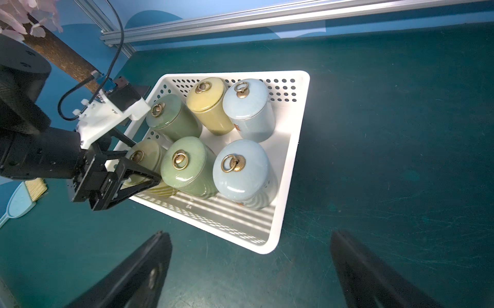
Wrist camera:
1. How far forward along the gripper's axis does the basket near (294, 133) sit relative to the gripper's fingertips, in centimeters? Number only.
16.7
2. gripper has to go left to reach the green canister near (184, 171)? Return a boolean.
True
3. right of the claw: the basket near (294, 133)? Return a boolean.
True
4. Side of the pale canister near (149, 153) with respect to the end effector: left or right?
left
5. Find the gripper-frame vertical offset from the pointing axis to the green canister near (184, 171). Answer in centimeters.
5.8 down
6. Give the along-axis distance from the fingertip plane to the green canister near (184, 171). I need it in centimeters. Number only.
15.4
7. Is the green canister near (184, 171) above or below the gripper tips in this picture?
Above
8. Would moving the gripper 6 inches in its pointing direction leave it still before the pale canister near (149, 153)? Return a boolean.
True
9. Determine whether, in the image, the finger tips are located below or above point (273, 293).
Above
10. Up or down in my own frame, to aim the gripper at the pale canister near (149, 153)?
down
